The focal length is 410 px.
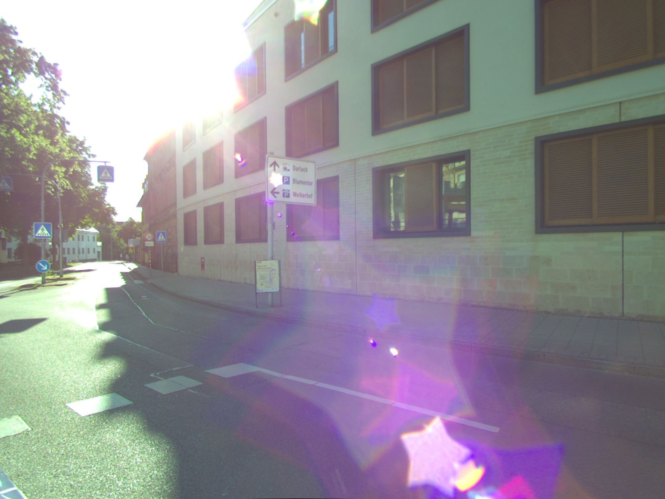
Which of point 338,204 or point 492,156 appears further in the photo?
point 338,204

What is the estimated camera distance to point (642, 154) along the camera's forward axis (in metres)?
8.35

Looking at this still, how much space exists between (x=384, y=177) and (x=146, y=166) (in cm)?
3819

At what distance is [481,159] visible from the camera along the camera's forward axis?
10207mm

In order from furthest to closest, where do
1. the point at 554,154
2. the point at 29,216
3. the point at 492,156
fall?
1. the point at 29,216
2. the point at 492,156
3. the point at 554,154

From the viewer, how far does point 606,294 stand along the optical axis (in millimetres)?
8616

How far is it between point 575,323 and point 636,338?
4.61 ft

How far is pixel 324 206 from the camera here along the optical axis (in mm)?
14388

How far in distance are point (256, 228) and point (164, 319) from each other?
824 cm

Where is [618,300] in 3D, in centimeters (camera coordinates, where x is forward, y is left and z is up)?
(848, -552, -96)

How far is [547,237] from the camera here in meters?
9.29

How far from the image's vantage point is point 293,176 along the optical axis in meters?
11.5

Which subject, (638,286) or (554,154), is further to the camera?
(554,154)

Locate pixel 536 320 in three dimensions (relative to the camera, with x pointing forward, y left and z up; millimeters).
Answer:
(8848, -4172, -1413)

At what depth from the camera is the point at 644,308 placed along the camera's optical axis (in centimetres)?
823

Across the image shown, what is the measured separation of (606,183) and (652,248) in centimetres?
146

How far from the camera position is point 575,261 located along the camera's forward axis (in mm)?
8937

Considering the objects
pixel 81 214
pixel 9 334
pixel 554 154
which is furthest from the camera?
pixel 81 214

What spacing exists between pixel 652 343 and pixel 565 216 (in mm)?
3278

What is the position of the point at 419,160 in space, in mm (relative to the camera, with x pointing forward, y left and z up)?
(11329, -2301, 2321)

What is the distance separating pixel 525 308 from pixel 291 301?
6.45m

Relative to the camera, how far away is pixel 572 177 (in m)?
9.14

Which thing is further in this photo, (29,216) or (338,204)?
(29,216)
